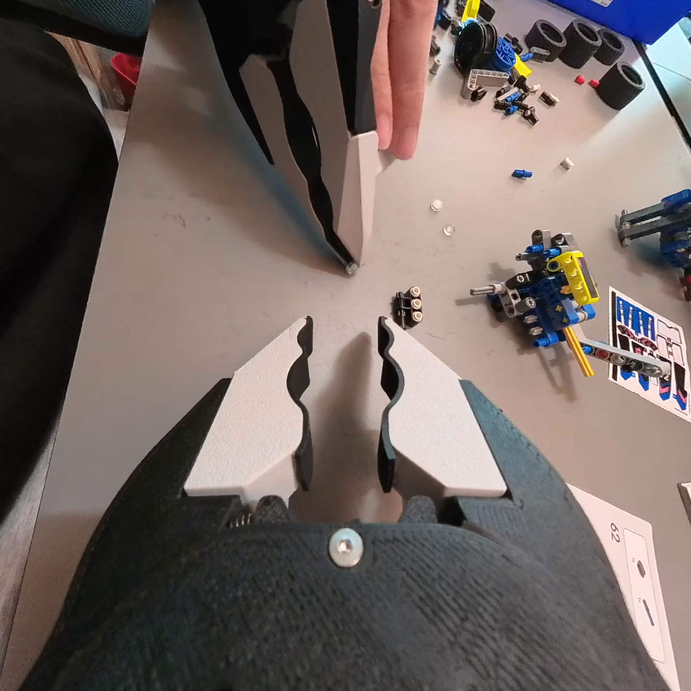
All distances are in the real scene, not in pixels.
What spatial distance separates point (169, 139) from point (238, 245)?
0.254 ft

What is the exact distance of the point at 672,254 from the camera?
0.247 m

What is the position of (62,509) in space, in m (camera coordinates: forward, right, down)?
(0.108, -0.105, 0.061)

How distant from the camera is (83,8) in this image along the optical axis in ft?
0.722

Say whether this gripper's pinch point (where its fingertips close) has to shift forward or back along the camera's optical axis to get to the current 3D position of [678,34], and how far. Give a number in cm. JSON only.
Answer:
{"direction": "forward", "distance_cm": 33.6}

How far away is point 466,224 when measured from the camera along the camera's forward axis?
0.214 metres

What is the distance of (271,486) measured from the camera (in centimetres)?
6.7

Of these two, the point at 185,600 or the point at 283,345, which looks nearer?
the point at 185,600

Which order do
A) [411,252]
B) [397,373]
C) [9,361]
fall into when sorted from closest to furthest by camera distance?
1. [397,373]
2. [9,361]
3. [411,252]

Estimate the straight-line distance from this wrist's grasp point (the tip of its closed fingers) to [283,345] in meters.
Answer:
0.052

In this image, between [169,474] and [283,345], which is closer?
[169,474]

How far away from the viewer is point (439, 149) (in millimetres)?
231

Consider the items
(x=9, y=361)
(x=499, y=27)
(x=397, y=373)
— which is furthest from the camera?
(x=499, y=27)

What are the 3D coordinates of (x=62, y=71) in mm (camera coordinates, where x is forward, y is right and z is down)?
(173, -169, -164)

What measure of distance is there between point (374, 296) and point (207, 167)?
123 mm

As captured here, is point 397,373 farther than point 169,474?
Yes

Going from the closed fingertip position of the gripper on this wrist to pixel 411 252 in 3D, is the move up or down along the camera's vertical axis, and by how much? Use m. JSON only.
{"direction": "up", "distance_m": 0.047}

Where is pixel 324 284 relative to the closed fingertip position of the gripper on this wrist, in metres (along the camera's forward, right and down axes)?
(0.014, -0.012, -0.021)

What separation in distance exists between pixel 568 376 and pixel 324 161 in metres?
0.202

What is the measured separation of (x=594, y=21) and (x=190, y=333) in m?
0.664

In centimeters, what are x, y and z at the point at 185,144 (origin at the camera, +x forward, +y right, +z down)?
(16.9, -9.3, -11.7)

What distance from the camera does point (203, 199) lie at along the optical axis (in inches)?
6.37

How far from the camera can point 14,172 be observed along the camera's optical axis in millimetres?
123

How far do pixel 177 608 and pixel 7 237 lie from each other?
0.159 metres

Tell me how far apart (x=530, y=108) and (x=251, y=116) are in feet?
0.910

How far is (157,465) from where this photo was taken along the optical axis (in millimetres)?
67

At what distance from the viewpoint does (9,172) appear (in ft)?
0.397
